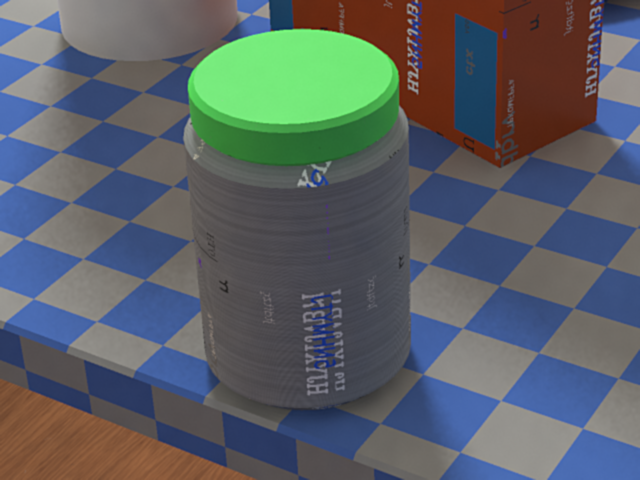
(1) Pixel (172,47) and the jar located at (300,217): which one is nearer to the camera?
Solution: the jar located at (300,217)
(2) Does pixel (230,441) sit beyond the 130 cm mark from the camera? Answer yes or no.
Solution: no
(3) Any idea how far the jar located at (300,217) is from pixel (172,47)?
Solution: 29.0 cm
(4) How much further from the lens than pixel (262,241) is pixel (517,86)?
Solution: 15.3 cm
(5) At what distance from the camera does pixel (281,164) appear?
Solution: 49.9 cm
